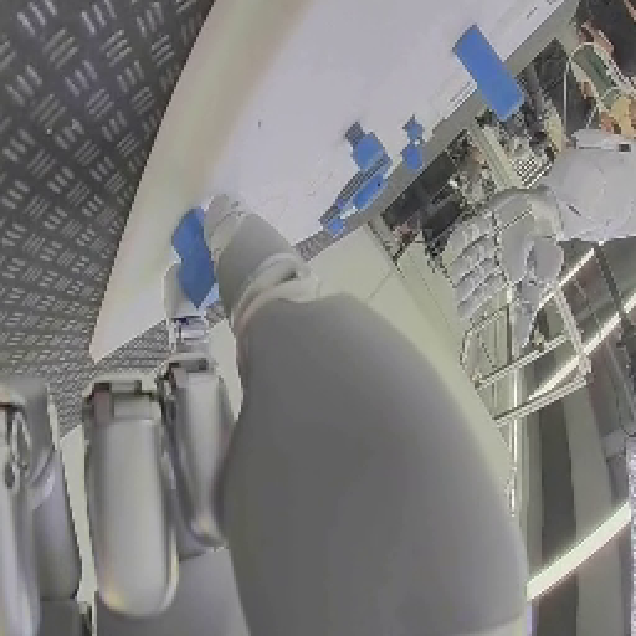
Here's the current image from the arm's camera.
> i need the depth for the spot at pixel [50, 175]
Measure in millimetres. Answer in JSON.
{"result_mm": 61}
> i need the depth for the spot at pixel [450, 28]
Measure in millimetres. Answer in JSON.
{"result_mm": 118}
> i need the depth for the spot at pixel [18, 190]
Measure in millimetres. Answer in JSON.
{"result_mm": 55}
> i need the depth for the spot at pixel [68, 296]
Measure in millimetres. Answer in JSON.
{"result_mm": 100}
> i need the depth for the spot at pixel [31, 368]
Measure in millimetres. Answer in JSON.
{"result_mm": 109}
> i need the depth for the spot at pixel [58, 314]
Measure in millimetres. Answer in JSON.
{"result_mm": 102}
